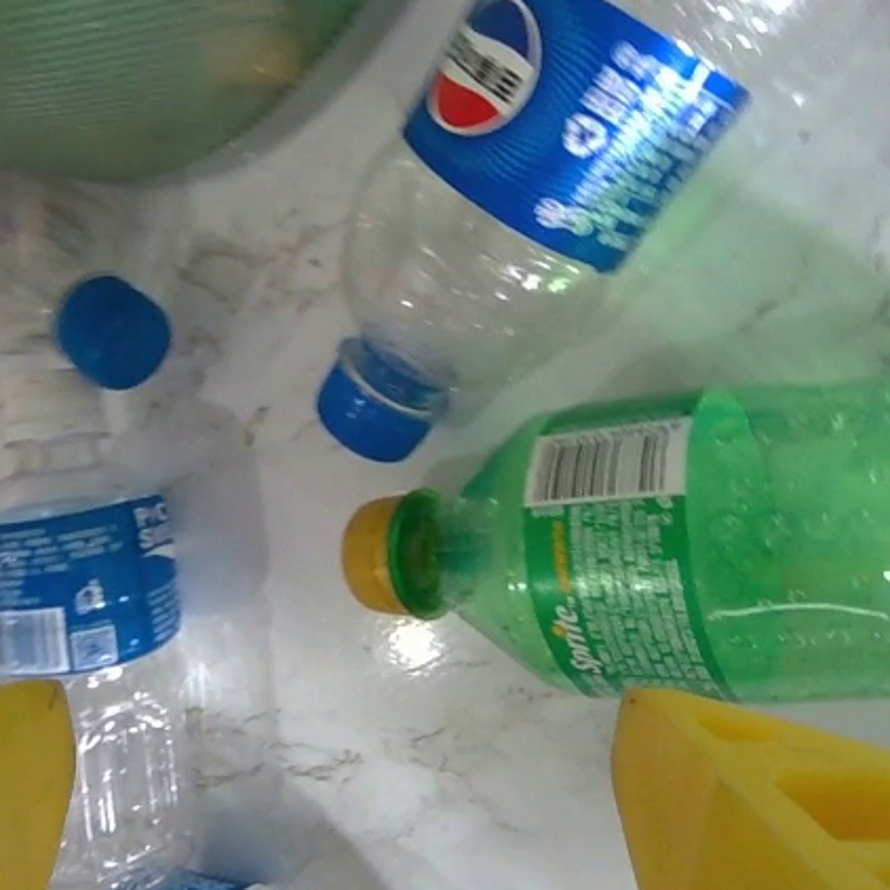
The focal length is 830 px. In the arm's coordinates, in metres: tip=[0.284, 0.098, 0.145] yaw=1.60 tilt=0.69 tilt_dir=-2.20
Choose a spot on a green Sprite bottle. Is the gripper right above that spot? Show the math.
Green Sprite bottle: pixel (762, 551)
Going straight down, the gripper lands at: (562, 593)
Offset right in the picture ≈ 0.033 m
Offset up in the picture ≈ 0.012 m
Picture right, in the arm's axes = (cos(yaw), sin(yaw)) = (cos(1.60), sin(1.60)) = (-0.029, 1.000)
Picture up, in the arm's axes = (-sin(yaw), cos(yaw)) = (-1.000, -0.029)
Move = offset right × picture right + offset up × picture up = 0.033 × (-0.029, 1.000) + 0.012 × (-1.000, -0.029) = (-0.013, 0.033) m
New position = tip + move = (0.284, 0.098) + (-0.013, 0.033) = (0.271, 0.131) m
Distance to move = √((-0.013)² + 0.033²) = 0.035 m
Lined up (within 0.02 m)? 0.035 ≥ 0.02, so no
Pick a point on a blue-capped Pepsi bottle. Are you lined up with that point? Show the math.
Blue-capped Pepsi bottle: pixel (549, 131)
Going straight down, the gripper lands at: (562, 593)
Offset right in the picture ≈ -0.003 m
Offset up in the picture ≈ 0.085 m
Picture right, in the arm's axes = (cos(yaw), sin(yaw)) = (cos(1.60), sin(1.60)) = (-0.029, 1.000)
Picture up, in the arm's axes = (-sin(yaw), cos(yaw)) = (-1.000, -0.029)
Move = offset right × picture right + offset up × picture up = -0.003 × (-0.029, 1.000) + 0.085 × (-1.000, -0.029) = (-0.085, -0.005) m
New position = tip + move = (0.284, 0.098) + (-0.085, -0.005) = (0.199, 0.093) m
Distance to move = √((-0.085)² + (-0.005)²) = 0.085 m
Lined up (within 0.02 m)? 0.085 ≥ 0.02, so no
